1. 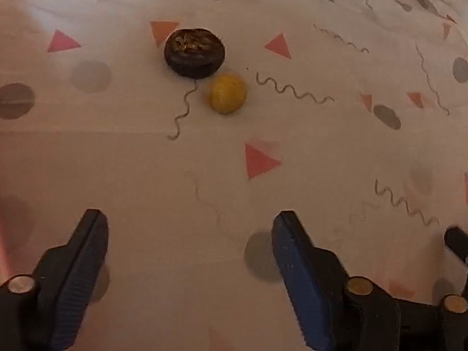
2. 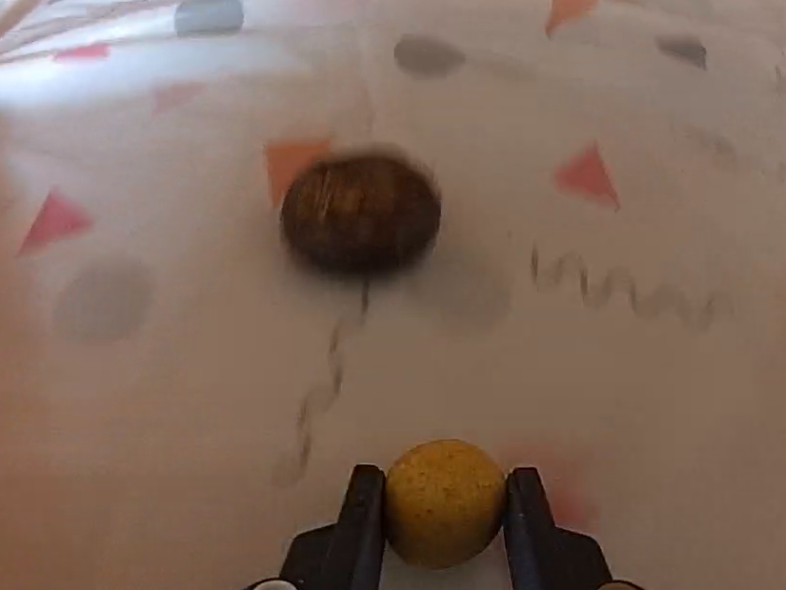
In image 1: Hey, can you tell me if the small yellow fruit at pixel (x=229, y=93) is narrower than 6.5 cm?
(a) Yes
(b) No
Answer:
a
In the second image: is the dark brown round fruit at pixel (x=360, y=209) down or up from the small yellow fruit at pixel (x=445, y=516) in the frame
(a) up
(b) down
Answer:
a
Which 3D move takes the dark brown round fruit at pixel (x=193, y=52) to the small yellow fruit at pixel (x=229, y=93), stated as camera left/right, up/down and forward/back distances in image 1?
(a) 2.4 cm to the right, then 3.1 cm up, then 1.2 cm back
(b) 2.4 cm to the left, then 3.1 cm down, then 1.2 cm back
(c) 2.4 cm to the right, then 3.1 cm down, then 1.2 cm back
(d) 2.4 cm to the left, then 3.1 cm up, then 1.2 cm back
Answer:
c
